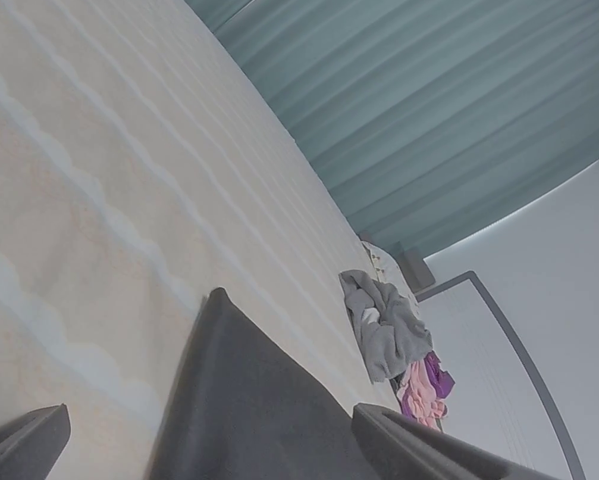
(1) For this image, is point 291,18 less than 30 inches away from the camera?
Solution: nope
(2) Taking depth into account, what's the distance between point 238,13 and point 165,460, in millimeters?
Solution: From point 238,13 to point 165,460 it is 1637 millimeters.
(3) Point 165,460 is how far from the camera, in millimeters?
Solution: The depth of point 165,460 is 103 millimeters.
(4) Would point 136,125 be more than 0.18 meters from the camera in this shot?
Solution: yep
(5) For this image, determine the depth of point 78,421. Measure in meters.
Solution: Point 78,421 appears at a camera distance of 0.083 meters.
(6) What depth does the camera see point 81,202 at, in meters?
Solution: The estimated depth of point 81,202 from the camera is 0.135 meters.
